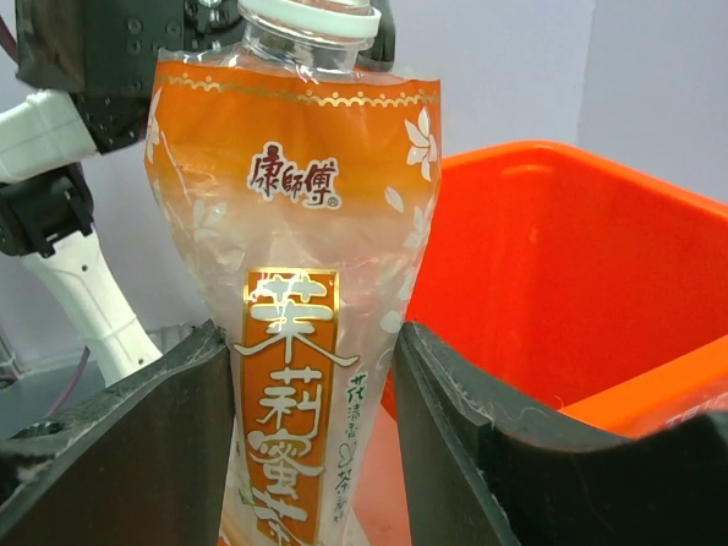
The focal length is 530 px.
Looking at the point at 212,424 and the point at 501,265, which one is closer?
the point at 212,424

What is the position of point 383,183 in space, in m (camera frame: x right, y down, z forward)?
(0.004, -0.019, 0.114)

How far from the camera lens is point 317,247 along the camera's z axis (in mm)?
115

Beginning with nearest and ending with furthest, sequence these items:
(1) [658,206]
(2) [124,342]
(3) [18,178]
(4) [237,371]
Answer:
(4) [237,371] < (3) [18,178] < (1) [658,206] < (2) [124,342]

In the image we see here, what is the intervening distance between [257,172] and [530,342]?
564 mm

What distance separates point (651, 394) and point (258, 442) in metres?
0.21

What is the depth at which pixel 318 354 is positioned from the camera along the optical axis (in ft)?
0.39

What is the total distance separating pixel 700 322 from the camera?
429 millimetres

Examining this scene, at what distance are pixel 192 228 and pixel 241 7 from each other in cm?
4.7

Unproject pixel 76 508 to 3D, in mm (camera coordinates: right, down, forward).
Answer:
(-28, 23, 49)

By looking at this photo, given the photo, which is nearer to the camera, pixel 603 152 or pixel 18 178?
pixel 18 178

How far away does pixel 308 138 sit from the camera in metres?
0.11

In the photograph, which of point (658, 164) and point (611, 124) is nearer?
point (658, 164)

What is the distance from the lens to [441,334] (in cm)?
59.2

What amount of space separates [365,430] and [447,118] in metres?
0.81

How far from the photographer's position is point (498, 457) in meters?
0.07

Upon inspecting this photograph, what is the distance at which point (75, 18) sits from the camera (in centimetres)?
18.1

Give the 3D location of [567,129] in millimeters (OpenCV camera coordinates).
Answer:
(362, -258, 975)

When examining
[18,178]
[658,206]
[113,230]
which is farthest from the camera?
[113,230]

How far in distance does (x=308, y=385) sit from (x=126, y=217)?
0.75 metres

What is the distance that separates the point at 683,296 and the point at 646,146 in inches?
19.43

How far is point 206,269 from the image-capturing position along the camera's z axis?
11.5 cm

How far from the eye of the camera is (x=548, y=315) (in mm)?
585
